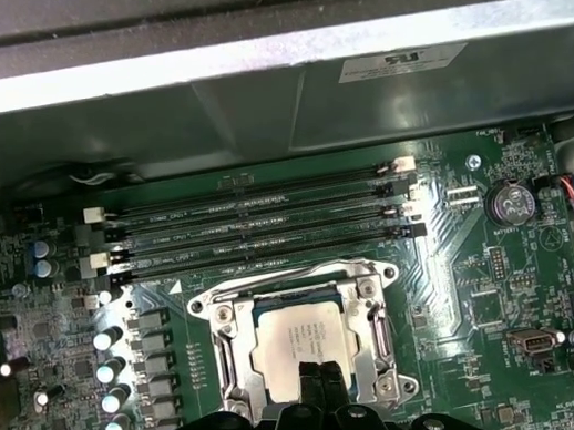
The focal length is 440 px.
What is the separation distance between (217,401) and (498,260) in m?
0.153

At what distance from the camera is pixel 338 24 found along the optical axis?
0.068 m

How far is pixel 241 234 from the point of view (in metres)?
0.213

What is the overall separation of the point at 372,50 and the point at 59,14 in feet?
0.157

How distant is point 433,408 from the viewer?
0.214 metres

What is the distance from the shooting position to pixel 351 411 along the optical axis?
0.366 feet

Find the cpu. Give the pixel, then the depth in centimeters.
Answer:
(305,340), 20.5 centimeters

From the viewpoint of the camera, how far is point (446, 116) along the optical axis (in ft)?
0.621

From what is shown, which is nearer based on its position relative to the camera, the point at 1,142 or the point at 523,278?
the point at 1,142

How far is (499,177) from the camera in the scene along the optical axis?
22.0cm

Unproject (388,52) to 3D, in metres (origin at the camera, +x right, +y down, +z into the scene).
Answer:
(0.016, -0.026, 0.070)

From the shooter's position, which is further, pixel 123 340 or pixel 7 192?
pixel 123 340

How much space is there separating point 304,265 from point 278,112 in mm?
93

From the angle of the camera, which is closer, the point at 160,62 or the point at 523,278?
the point at 160,62

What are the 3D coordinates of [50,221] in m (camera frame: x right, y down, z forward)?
(-0.114, 0.003, 0.212)

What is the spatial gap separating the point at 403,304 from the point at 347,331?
0.032 m

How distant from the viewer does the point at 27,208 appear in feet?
0.693

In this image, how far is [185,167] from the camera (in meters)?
0.203
